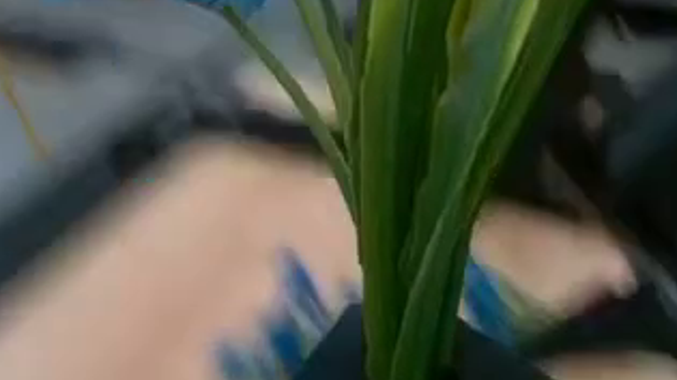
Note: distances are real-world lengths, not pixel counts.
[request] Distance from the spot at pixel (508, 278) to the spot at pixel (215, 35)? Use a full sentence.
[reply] A string stretched from the spot at pixel (215, 35) to the spot at pixel (508, 278) would measure 288.7 cm.
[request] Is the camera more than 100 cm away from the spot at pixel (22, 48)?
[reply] yes
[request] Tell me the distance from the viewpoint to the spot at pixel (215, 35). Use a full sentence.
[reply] The distance from the camera to the spot at pixel (215, 35) is 331.6 cm.
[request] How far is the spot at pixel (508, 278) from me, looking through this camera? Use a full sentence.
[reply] The distance between the lens and the spot at pixel (508, 278) is 64.3 cm.
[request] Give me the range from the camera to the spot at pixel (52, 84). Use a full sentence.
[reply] The spot at pixel (52, 84) lies at roughly 284.9 cm from the camera.
